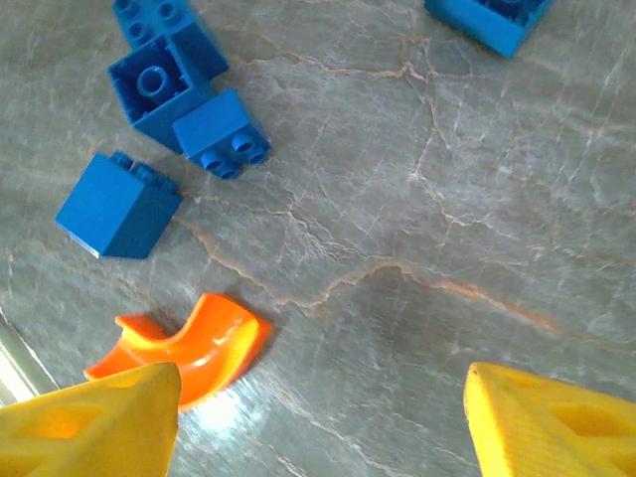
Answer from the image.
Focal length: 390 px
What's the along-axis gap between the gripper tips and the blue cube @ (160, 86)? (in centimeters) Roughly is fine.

12 cm

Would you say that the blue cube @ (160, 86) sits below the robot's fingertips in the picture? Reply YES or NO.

NO

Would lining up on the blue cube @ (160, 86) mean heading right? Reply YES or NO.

NO

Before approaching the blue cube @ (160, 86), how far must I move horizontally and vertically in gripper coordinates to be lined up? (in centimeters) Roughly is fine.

left 7 cm / up 6 cm

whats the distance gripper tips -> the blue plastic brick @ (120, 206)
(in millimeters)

129 mm

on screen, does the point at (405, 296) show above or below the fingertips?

above

